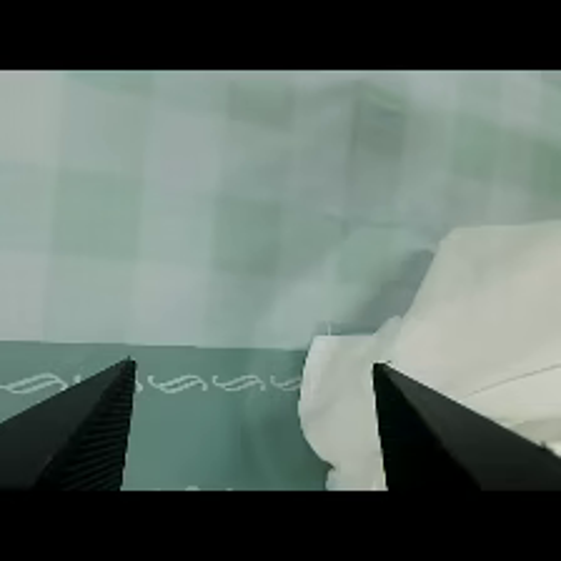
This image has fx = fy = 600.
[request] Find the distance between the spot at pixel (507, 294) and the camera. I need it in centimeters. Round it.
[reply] 40
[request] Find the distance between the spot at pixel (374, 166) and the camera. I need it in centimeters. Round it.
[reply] 35
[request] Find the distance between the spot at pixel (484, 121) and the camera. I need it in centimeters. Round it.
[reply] 39
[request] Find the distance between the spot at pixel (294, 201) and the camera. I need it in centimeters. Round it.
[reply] 32
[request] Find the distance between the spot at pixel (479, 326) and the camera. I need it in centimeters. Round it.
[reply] 39
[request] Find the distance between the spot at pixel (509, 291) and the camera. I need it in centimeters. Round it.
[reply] 40
